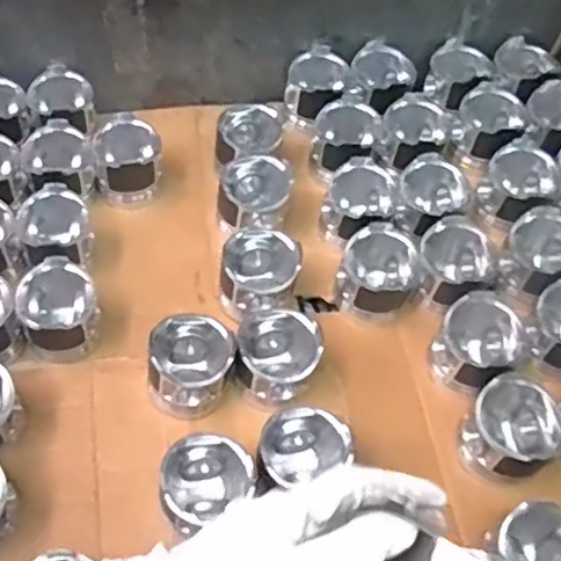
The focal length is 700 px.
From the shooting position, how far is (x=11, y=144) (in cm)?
80.4

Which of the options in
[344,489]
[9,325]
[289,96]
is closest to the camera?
[344,489]

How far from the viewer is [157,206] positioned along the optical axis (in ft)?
2.791

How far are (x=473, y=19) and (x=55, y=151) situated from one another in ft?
1.836

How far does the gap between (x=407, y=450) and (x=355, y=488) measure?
0.422 meters

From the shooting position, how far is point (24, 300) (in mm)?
696

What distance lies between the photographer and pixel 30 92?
0.857 meters

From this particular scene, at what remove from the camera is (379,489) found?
13.82 inches

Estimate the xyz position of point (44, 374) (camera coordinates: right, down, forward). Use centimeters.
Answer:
(-24.9, 10.0, 71.0)

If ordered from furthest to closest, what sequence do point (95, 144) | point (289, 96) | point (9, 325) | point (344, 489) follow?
point (289, 96)
point (95, 144)
point (9, 325)
point (344, 489)

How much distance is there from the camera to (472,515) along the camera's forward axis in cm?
71.0

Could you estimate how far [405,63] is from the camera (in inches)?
36.47

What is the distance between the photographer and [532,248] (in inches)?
33.19

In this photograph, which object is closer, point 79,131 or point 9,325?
point 9,325

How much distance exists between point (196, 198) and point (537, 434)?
0.453 meters

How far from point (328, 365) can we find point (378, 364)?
0.055 m

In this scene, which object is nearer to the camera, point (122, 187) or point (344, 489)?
point (344, 489)

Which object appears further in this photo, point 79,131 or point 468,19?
point 468,19

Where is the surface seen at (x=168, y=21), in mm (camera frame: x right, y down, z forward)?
(-139, -321, 846)

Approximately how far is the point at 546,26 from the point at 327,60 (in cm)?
28.9

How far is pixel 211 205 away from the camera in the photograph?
2.805 feet

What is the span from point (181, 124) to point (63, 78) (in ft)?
0.545

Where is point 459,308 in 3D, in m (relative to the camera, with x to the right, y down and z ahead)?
(0.179, 0.028, 0.734)
